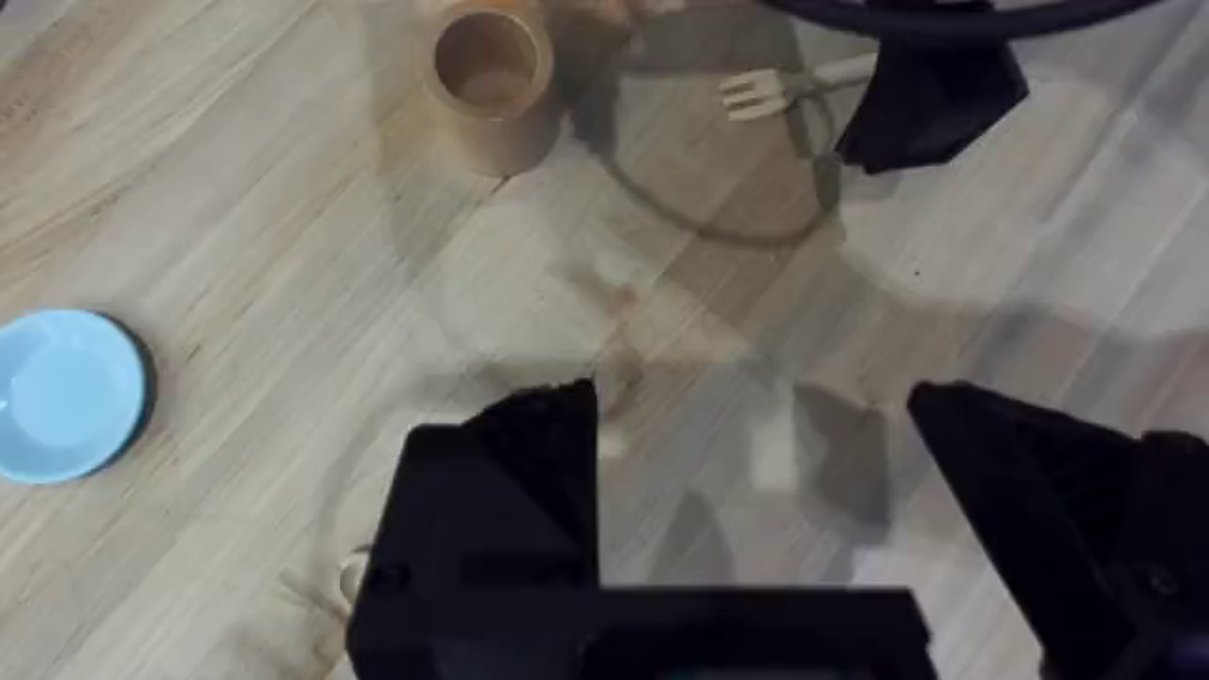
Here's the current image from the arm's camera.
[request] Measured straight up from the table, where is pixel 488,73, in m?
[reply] 0.022
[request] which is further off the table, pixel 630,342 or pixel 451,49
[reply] pixel 451,49
